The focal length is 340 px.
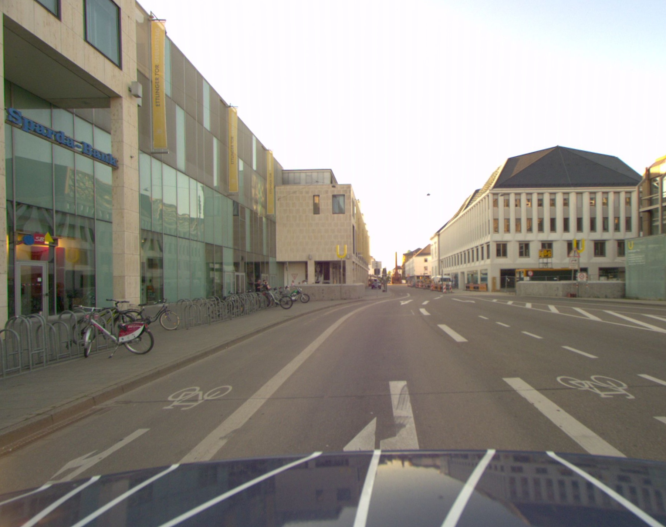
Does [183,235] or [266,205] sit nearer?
[183,235]

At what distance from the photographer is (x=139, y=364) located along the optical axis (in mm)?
7361

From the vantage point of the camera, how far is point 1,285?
10607 millimetres

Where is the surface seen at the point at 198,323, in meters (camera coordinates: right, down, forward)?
(-5.38, 2.51, 14.64)

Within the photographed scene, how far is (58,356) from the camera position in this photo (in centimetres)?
883

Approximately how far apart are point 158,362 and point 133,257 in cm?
965

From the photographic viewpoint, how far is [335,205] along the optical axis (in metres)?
44.4

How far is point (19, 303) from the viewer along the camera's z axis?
1448 centimetres

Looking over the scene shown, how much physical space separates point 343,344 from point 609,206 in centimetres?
4760

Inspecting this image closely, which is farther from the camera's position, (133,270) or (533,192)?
(533,192)

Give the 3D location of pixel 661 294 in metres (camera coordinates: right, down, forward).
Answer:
(20.33, 1.85, 18.13)

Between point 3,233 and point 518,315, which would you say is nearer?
point 3,233

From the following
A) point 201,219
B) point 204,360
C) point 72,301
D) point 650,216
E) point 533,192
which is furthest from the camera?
point 533,192

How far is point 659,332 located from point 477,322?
4969 millimetres

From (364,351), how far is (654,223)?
124 ft

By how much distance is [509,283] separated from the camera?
36.2 m

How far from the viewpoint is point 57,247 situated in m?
15.9

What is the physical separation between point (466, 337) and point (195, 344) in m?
7.15

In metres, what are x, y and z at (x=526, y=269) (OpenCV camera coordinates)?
(21.22, 0.63, 34.17)

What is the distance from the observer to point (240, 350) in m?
8.83

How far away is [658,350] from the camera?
230 inches

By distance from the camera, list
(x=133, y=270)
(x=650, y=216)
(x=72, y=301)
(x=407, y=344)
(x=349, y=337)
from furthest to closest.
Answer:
(x=650, y=216)
(x=72, y=301)
(x=133, y=270)
(x=349, y=337)
(x=407, y=344)

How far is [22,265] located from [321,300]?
645 inches
